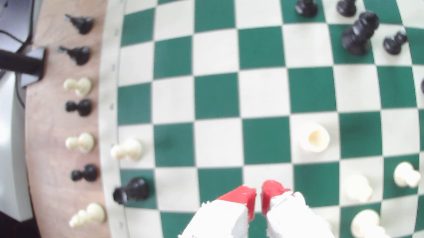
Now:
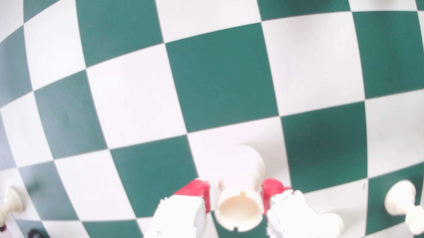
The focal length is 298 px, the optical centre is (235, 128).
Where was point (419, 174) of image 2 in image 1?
[416, 161]
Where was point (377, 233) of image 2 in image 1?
[390, 200]
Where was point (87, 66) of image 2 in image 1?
[239, 69]
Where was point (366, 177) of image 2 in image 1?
[382, 155]
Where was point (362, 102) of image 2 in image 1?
[379, 111]
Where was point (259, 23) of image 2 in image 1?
[331, 66]
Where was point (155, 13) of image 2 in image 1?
[283, 51]
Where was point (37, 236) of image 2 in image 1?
[143, 181]
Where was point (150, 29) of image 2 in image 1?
[280, 59]
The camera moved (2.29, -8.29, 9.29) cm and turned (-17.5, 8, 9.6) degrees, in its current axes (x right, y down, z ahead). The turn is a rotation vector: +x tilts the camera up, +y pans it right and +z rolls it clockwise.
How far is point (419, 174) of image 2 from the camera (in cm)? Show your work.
Same point in image 1: (416, 161)
Lens distortion: too large to triangulate
Depth ≈ 12.3 cm
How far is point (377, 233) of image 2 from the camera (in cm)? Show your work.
Same point in image 1: (390, 200)
Lens distortion: too large to triangulate
Depth ≈ 13.4 cm
